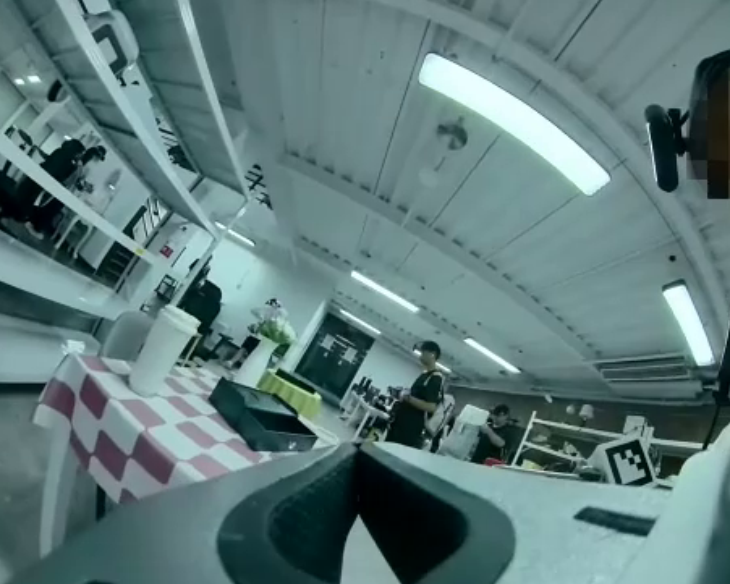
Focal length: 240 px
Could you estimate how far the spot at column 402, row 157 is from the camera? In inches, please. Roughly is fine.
About 87 in
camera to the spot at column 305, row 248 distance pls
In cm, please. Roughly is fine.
About 472 cm
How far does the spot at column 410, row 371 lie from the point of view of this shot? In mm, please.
About 4811 mm
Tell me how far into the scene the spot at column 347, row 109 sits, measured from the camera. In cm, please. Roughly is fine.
About 199 cm
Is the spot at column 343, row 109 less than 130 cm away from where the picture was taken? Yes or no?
No
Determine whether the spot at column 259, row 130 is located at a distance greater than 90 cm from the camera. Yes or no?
Yes
